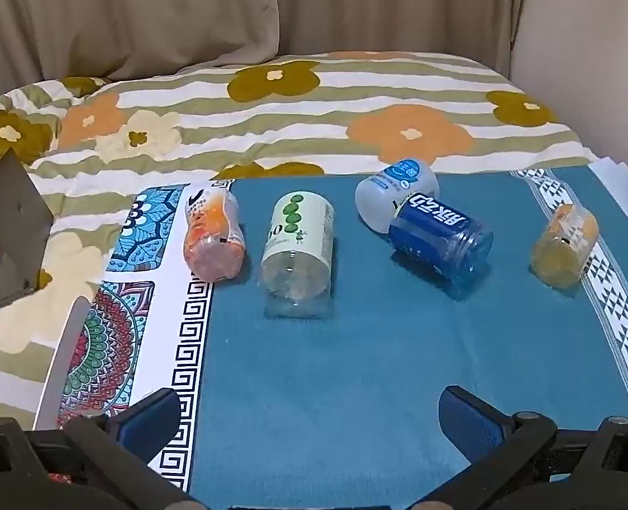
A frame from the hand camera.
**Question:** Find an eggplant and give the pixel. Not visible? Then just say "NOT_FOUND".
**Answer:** NOT_FOUND

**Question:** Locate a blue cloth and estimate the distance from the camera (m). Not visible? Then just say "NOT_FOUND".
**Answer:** <346, 345>, 0.35 m

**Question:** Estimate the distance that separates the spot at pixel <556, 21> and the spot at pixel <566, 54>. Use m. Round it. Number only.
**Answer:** 0.12

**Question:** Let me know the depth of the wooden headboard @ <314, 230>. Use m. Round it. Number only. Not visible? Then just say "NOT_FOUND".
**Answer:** NOT_FOUND

